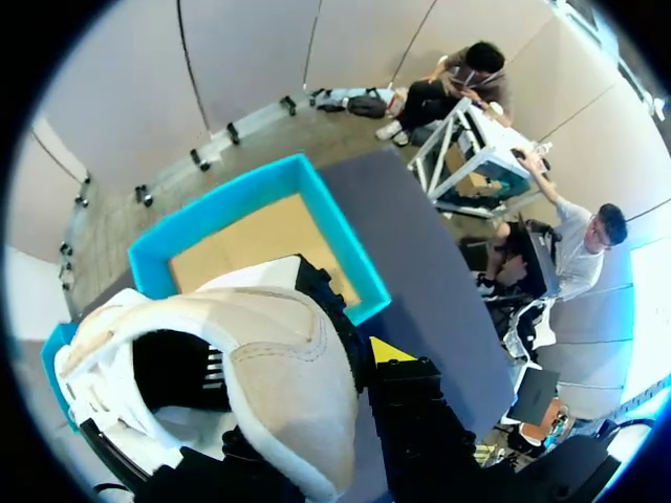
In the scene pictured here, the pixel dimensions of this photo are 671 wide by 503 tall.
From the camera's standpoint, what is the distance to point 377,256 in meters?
0.499

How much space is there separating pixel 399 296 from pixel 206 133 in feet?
4.853

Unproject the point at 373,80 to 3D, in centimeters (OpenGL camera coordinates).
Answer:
(21.0, 156.7, -147.1)

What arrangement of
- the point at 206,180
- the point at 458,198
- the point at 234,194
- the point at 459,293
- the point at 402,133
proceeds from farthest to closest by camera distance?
1. the point at 402,133
2. the point at 458,198
3. the point at 206,180
4. the point at 459,293
5. the point at 234,194

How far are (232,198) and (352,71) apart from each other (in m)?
1.718

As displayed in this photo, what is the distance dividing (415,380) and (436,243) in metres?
0.515

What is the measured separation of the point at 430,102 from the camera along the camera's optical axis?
3.853ft

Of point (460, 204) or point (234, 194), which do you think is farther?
point (460, 204)

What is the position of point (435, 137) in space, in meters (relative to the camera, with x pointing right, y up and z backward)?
(0.563, 0.791, -1.220)

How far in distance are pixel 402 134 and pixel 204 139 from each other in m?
1.472

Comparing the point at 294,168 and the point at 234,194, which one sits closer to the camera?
the point at 234,194

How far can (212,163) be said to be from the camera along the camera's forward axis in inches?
47.52

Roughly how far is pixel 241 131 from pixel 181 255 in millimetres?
1384

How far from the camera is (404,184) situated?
1.849 feet

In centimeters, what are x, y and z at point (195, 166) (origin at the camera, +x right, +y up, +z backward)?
(-108.1, 64.5, -117.1)

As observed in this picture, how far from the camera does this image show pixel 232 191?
329 millimetres

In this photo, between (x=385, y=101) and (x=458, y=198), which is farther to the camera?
(x=385, y=101)

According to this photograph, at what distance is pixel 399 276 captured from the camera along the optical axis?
0.500 m

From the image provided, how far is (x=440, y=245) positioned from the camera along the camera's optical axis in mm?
547

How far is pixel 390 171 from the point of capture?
22.21 inches

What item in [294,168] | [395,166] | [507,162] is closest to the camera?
[294,168]

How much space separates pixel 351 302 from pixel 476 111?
1.264 m

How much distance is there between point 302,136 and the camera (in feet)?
4.644
